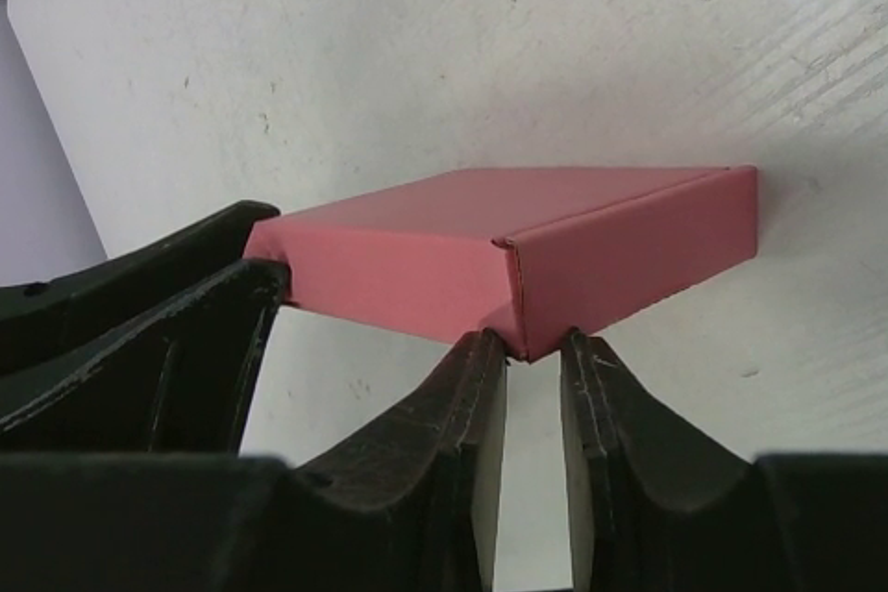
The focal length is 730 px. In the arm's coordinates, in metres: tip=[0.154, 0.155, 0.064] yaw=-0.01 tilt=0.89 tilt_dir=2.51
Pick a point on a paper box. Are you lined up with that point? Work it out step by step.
Paper box: pixel (520, 252)
Where the gripper would land if lowered vertically: (714, 226)
Error right in the image ≈ 0.008 m (measured in the arm's xy plane; from this camera angle, the point appears left of the landing spot)
Error up in the image ≈ 0.020 m (measured in the arm's xy plane; from this camera angle, the point appears below the landing spot)
Image right, in the arm's axes = (cos(yaw), sin(yaw)) = (cos(-0.01), sin(-0.01)) = (1.000, -0.010)
Image up, in the arm's axes = (-sin(yaw), cos(yaw)) = (0.010, 1.000)
Move = error right × image right + error up × image up = 0.008 × (1.000, -0.010) + 0.020 × (0.010, 1.000) = (0.008, 0.020) m
Goal = tip + move = (0.154, 0.155) + (0.008, 0.020) = (0.162, 0.175) m
Length of the move = √(0.008² + 0.020²) = 0.022 m
Lined up (within 0.02 m)? 0.022 ≥ 0.02, so no
